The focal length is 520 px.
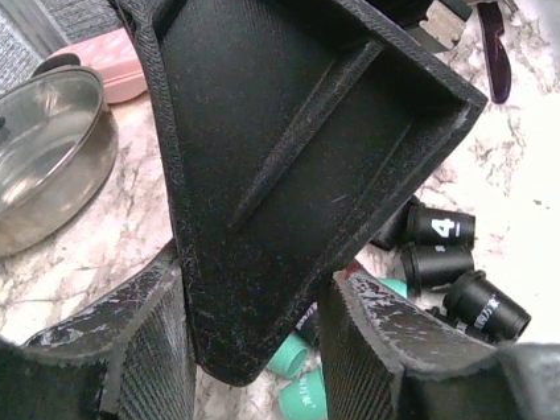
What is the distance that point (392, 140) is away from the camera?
0.11 metres

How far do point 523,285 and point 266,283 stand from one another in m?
0.27

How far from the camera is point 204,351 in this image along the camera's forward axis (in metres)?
0.11

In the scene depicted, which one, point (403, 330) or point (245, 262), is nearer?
point (403, 330)

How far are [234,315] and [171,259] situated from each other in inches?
0.80

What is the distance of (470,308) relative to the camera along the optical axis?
310 millimetres

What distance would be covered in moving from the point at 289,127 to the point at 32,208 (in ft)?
1.57

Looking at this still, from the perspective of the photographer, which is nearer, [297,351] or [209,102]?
[209,102]

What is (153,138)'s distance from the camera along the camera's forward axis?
613 mm

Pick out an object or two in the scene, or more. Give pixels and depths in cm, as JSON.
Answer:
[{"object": "teal capsule", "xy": [301, 396], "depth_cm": 31.4}]

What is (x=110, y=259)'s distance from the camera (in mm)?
507

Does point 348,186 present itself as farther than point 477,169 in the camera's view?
No

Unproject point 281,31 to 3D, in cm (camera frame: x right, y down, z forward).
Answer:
(0.0, -3.5, 9.9)

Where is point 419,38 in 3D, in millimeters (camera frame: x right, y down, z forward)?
(28, -34, 102)

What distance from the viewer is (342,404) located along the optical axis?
0.314ft

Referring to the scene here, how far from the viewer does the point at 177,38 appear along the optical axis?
9.6 centimetres

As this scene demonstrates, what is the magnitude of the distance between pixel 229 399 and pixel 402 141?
0.955ft

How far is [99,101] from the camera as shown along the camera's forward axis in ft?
1.85
